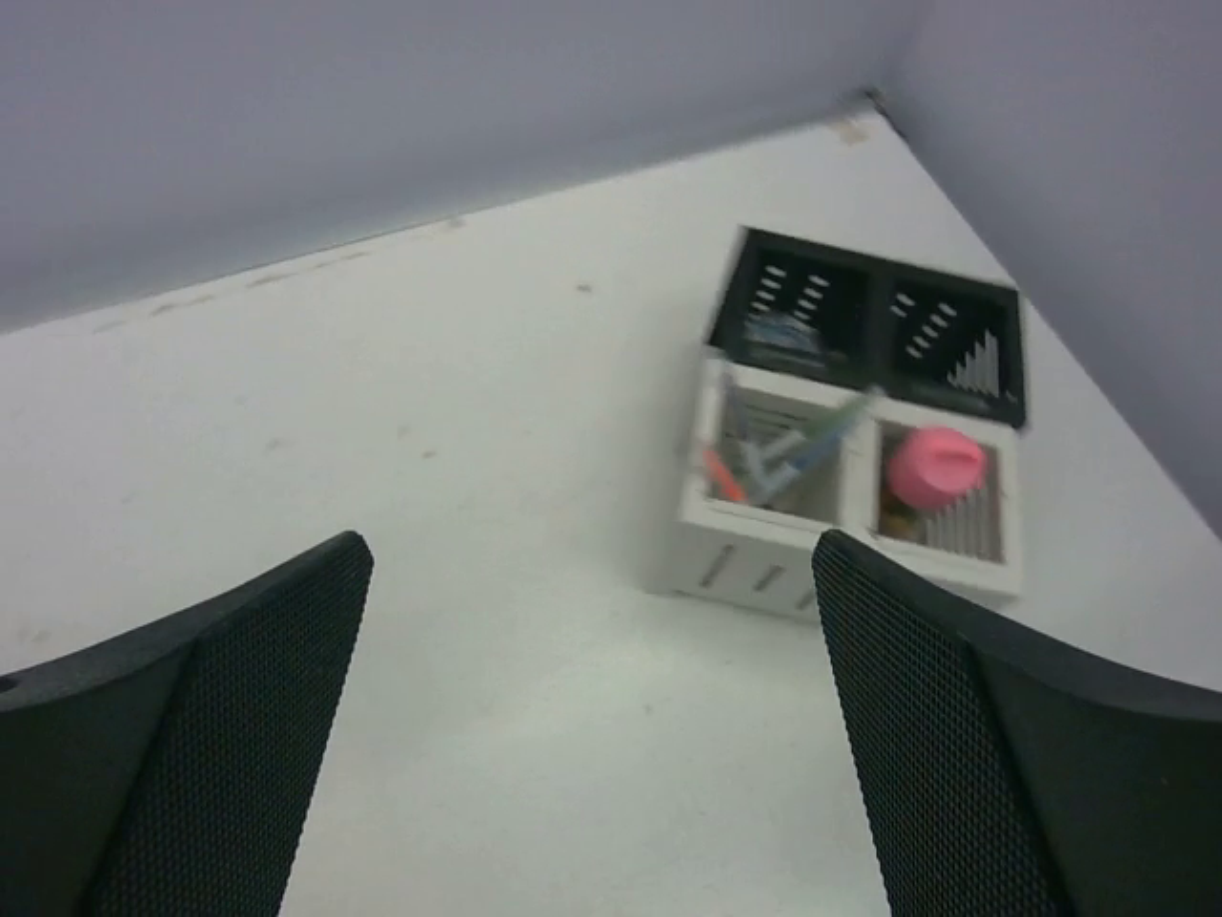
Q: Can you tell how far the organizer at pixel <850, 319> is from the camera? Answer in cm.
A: 50.0 cm
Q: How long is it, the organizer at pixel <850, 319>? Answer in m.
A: 0.191 m
